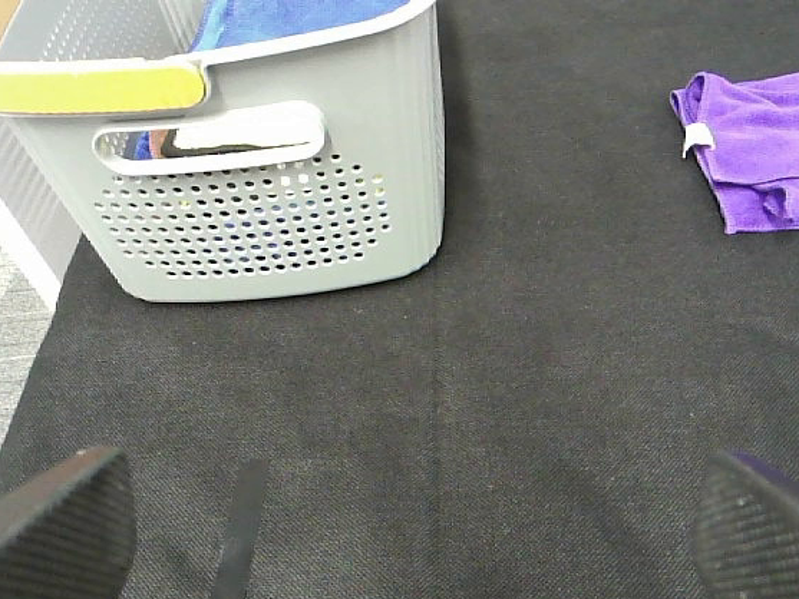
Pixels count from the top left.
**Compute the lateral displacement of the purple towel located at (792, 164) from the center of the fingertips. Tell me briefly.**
242 millimeters to the right, roughly.

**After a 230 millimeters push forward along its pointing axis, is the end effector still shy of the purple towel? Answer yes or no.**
Yes.

